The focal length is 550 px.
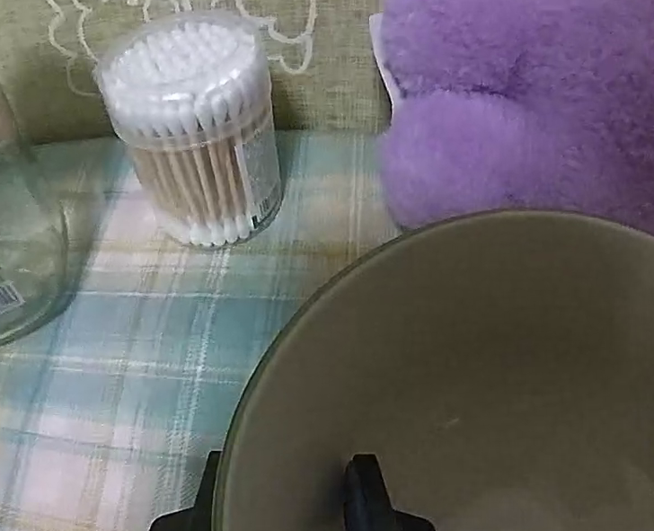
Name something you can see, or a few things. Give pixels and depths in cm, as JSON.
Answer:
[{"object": "pale grey-green bowl", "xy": [507, 379], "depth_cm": 12.4}, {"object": "cotton-swab tub", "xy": [197, 138], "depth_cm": 17.2}]

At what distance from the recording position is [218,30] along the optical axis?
0.598ft

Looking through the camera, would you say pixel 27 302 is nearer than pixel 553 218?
No

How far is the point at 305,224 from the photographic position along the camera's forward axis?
0.222m

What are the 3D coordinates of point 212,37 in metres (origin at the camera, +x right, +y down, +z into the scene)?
(-0.039, -0.081, 0.180)

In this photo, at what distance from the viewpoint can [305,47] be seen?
0.234 m

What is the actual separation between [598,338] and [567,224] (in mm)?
29

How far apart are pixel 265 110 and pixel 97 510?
146 millimetres

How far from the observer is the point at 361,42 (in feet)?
0.752

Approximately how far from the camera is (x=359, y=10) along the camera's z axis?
0.714 feet

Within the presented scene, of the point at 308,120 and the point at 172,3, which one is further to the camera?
the point at 308,120

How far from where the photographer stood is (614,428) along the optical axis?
0.122m

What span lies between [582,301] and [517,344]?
0.019 metres

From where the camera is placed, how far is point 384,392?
11.5 cm

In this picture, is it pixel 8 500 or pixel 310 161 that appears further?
pixel 310 161

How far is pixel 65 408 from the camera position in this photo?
0.175 meters

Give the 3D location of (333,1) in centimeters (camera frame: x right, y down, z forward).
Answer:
(0.4, -11.2, 21.5)

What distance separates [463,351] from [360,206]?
115 millimetres
